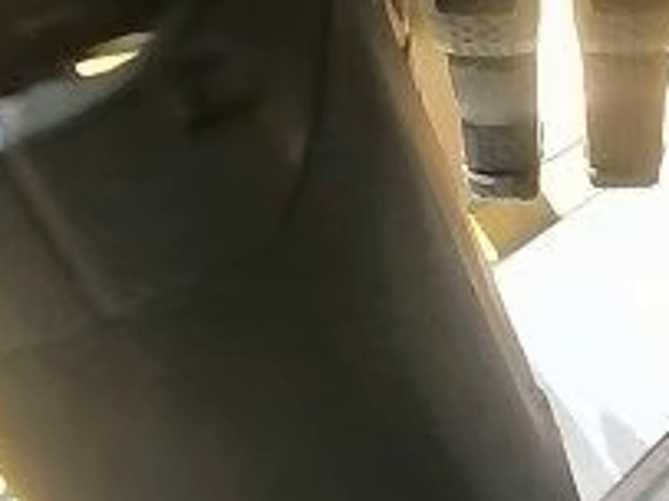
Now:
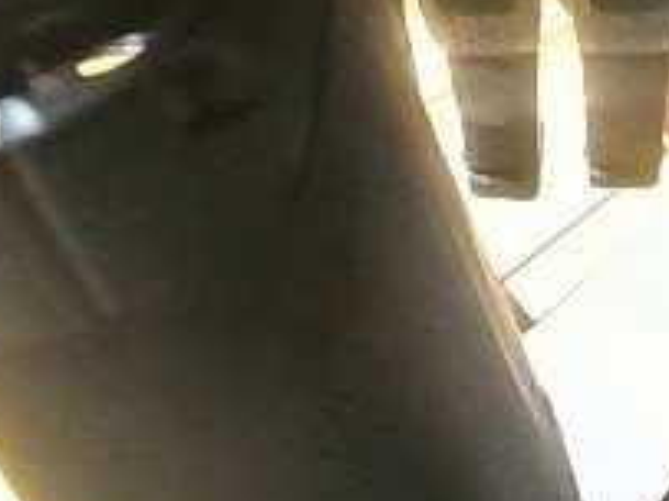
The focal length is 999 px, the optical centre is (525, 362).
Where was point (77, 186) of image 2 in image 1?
on the gripper
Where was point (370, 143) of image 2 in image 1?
on the gripper
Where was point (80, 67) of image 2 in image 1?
on the gripper
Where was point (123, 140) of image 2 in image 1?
on the gripper
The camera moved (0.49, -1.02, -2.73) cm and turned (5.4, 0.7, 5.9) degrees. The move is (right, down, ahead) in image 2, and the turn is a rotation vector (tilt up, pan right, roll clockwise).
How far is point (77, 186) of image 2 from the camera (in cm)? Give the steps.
In image 1: it moves with the camera, so can't triangulate
Estimated depth ≈ 5.5 cm
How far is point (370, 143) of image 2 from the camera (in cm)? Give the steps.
In image 1: it moves with the camera, so can't triangulate
Estimated depth ≈ 6.1 cm
